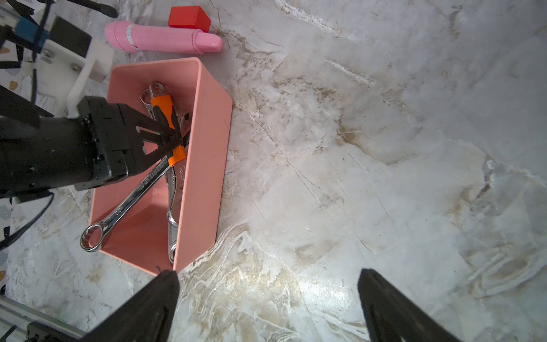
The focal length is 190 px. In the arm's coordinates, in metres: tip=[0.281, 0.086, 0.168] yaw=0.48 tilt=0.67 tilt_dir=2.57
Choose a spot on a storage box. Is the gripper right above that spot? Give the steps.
Storage box: pixel (206, 184)
Where the gripper would land: (315, 226)
Error right in the image ≈ -0.128 m
Error up in the image ≈ 0.049 m
Image right, in the arm's axes = (cos(yaw), sin(yaw)) = (cos(0.48), sin(0.48)) = (0.887, 0.462)
Image up, in the arm's axes = (-sin(yaw), cos(yaw)) = (-0.462, 0.887)
Move = error right × image right + error up × image up = -0.128 × (0.887, 0.462) + 0.049 × (-0.462, 0.887) = (-0.136, -0.016) m
Target = tip + move = (0.281, 0.086) + (-0.136, -0.016) = (0.145, 0.070) m
Length of the move = √((-0.136)² + (-0.016)²) = 0.137 m
Lined up (within 0.02 m)? 0.137 ≥ 0.02, so no
